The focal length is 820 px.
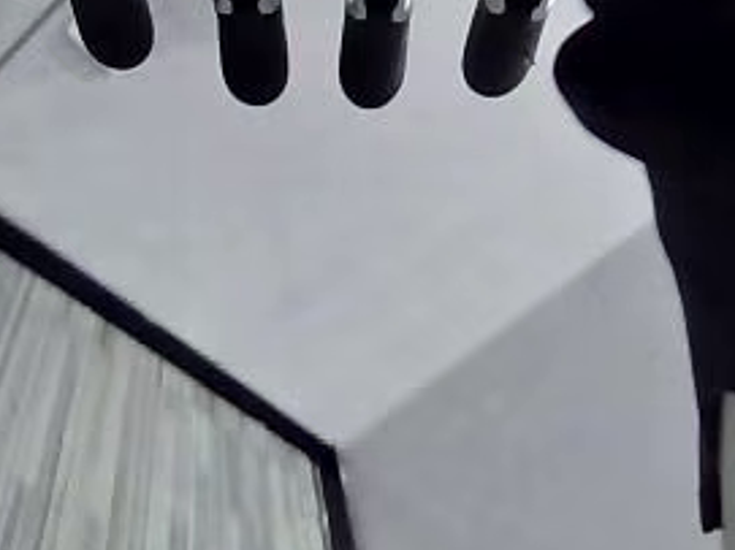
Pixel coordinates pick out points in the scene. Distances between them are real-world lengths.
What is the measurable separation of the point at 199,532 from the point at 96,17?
100.5 centimetres

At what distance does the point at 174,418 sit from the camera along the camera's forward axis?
1.195 m

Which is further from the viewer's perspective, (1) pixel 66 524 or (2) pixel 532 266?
(2) pixel 532 266

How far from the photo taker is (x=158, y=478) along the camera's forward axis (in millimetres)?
1087

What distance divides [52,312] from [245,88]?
1.032 meters

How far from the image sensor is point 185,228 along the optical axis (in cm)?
129.5

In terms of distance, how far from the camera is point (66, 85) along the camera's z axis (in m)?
1.139

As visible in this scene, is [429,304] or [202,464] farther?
[429,304]

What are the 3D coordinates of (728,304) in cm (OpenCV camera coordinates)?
(3.8, 0.3, 8.6)

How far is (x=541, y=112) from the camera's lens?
49.23 inches

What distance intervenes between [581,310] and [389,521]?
48.6 centimetres

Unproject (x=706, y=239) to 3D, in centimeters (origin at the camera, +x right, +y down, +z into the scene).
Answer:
(3.2, -0.3, 7.6)

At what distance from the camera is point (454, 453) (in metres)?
1.416

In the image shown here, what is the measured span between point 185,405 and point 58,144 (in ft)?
1.368

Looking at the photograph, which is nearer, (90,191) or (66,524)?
(66,524)

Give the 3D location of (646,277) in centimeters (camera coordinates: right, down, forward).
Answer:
(45.4, 0.3, 131.7)

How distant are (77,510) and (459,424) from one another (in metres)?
0.691

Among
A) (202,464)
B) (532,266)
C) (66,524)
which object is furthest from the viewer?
(532,266)

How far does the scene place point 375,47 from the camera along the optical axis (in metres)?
0.188

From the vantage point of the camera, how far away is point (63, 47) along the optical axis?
1108 mm

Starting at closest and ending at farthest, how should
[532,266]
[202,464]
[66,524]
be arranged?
[66,524]
[202,464]
[532,266]

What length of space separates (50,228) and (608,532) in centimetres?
90.6

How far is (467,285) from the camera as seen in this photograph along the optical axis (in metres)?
1.444
